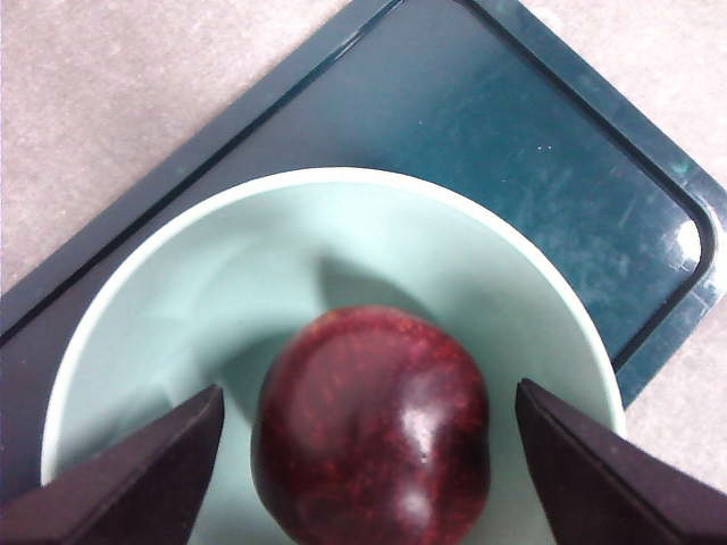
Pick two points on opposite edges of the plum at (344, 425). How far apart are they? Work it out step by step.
Physical size: about 5.2 cm
Opposite edges: (256, 425), (487, 425)
Size in the image = 487 - 256 = 231 px
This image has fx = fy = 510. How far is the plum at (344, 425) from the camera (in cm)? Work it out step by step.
Depth = focal length * physical size / size in the image = 510 * 5.2 / 231 = 11.5 cm
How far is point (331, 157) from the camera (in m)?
0.18
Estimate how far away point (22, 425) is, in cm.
15.9
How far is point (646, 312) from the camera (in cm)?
17.4
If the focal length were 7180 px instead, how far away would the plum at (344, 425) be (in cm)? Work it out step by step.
Depth = focal length * physical size / size in the image = 7180 * 5.2 / 231 = 161.6 cm
